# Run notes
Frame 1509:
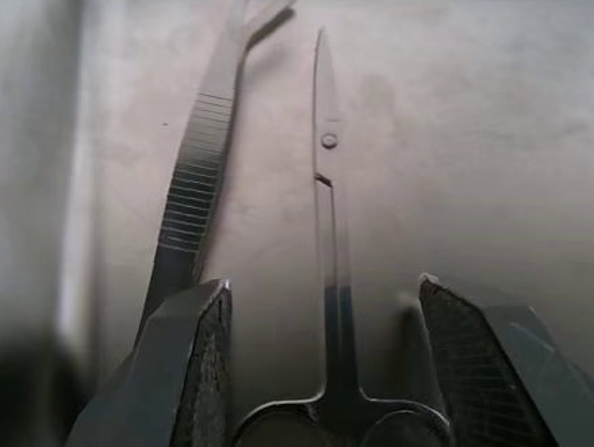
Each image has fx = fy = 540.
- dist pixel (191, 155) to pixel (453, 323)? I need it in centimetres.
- around 6.5 cm
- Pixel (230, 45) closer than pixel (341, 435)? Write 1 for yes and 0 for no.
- 0
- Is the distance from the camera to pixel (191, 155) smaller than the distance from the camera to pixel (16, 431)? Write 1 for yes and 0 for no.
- 0
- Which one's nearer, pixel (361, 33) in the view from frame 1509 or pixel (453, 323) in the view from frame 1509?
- pixel (453, 323) in the view from frame 1509
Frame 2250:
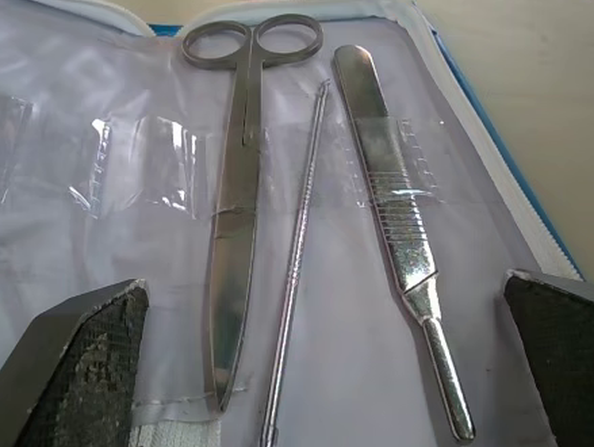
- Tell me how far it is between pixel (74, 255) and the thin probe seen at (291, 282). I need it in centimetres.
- around 4.5 cm
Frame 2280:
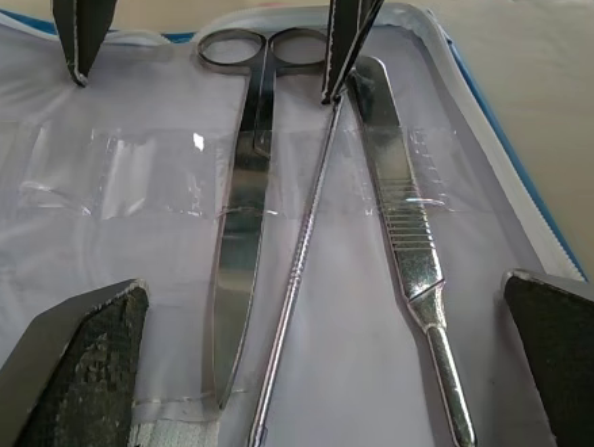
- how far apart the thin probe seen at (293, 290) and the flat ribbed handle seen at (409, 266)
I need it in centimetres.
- around 2.4 cm
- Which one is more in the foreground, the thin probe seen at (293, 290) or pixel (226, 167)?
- the thin probe seen at (293, 290)
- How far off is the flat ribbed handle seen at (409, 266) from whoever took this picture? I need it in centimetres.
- around 10.7 cm
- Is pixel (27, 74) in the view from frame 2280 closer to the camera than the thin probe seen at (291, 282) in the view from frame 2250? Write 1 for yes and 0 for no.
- 0
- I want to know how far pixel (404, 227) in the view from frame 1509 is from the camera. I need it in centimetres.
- around 11.6 cm
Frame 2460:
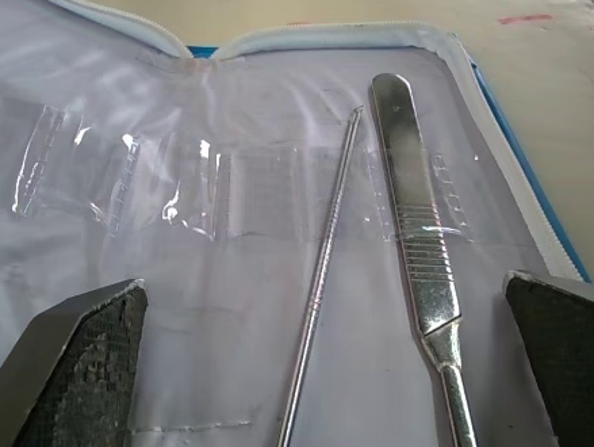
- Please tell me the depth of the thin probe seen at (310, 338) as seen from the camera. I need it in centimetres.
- around 9.7 cm
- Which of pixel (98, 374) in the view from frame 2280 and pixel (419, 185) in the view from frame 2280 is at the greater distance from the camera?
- pixel (419, 185) in the view from frame 2280
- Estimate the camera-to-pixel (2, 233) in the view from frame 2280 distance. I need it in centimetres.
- around 11.0 cm
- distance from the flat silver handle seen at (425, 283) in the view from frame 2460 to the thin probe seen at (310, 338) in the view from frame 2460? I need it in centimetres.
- around 2.6 cm
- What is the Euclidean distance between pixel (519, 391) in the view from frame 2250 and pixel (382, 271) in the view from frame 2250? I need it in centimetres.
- around 3.3 cm
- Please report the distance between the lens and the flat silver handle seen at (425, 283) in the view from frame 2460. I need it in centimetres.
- around 10.5 cm
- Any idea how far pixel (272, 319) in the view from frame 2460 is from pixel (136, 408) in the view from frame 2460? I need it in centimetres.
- around 2.9 cm
